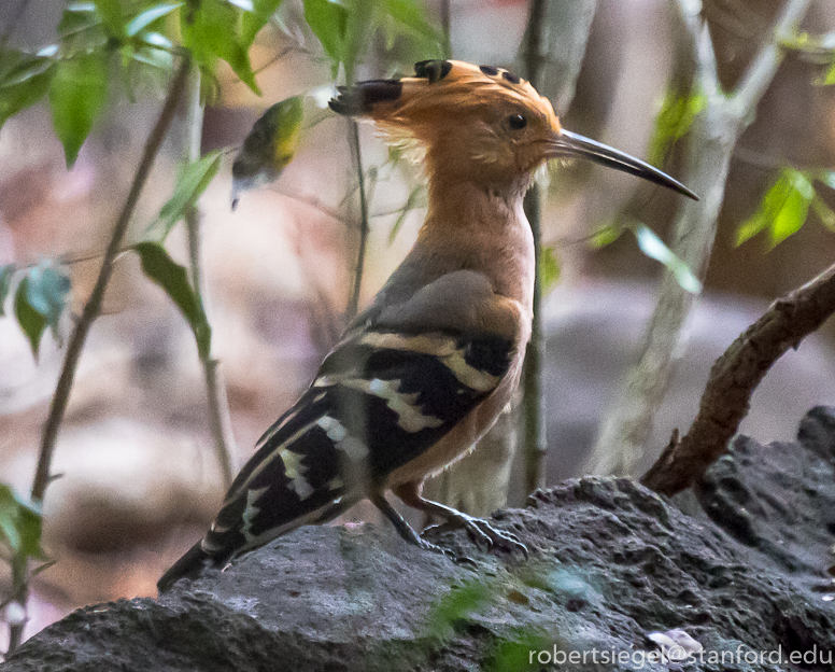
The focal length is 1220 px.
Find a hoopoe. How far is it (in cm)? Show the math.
Pixel: (416, 319)
Endpoints: (163, 590), (528, 86)
Size in the image = √((528 - 163)² + (590 - 86)²) = 622 px
Real size ≈ 22.5 cm
Depth = focal length × real size / size in the image = 1220 × 22.5 / 622 = 44.1 cm
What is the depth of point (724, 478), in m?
0.555
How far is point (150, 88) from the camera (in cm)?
44.9
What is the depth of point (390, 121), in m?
0.443
